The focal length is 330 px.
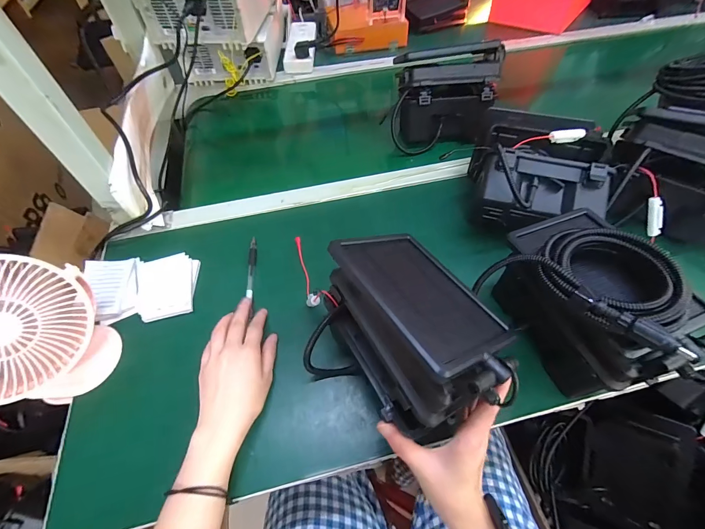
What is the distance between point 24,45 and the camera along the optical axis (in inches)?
13.61

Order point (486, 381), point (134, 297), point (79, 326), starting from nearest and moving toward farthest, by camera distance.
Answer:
1. point (486, 381)
2. point (79, 326)
3. point (134, 297)

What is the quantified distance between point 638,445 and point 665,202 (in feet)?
1.227

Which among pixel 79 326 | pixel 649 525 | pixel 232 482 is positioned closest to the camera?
pixel 232 482

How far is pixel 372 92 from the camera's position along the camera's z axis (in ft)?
3.268

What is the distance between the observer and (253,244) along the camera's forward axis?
0.520 m

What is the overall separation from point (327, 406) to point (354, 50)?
0.900 metres

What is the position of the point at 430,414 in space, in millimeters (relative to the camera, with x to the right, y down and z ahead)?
(64, 123, 270)

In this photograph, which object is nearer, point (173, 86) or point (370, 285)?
point (370, 285)

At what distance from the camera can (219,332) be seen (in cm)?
40.2

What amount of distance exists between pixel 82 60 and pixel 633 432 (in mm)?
2350

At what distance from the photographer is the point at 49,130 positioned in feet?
1.264

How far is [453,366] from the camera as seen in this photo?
24.9cm

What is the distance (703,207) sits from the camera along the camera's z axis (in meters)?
0.445

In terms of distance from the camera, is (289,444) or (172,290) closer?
(289,444)

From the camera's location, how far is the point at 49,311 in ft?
1.183

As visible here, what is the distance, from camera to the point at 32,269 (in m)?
0.354

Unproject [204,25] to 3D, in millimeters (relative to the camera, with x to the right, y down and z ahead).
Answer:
(-301, -486, 668)

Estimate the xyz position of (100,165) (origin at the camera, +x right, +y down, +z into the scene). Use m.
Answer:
(-0.339, -0.133, 0.441)

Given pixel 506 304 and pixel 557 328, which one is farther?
pixel 506 304

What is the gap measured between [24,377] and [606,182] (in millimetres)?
725

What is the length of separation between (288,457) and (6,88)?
19.39 inches

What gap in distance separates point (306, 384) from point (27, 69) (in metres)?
0.461
